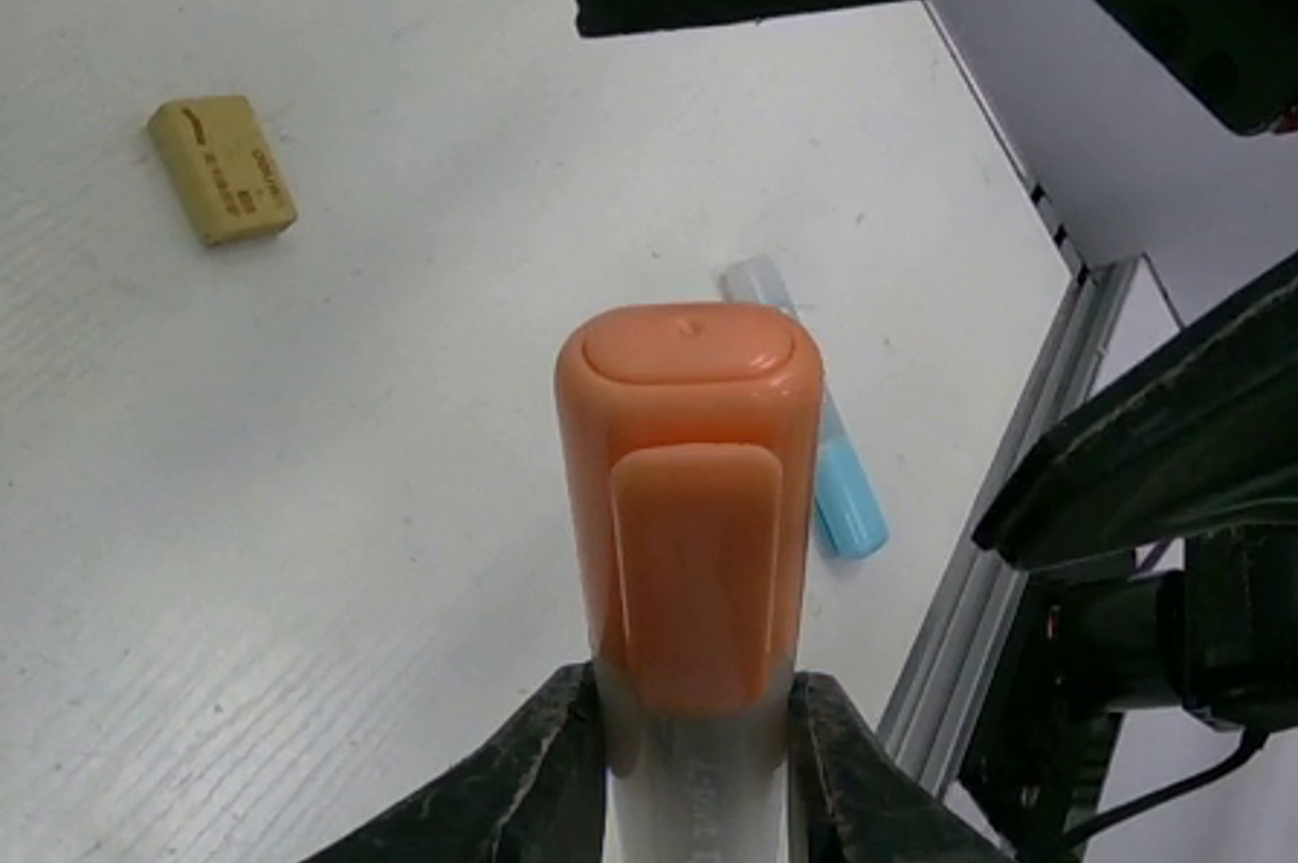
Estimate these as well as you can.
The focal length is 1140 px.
Looking from the camera, where would a wedge on the small yellow block seen at x=212, y=146 stop it from drifting sideways into the orange highlighter seen at x=688, y=401, right or left? Format: JSON
Answer:
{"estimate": "right"}
Which side of the small yellow block seen at x=212, y=146 do I nudge, right or left, so it ends up farther from the middle of the image? Format: JSON
Answer:
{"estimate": "right"}
First claim: the orange highlighter seen at x=688, y=401 is nearer the camera than the small yellow block seen at x=212, y=146. Second claim: the small yellow block seen at x=212, y=146 is nearer the camera than the orange highlighter seen at x=688, y=401. Which is false, the first claim or the second claim? Format: JSON
Answer:
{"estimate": "the second claim"}
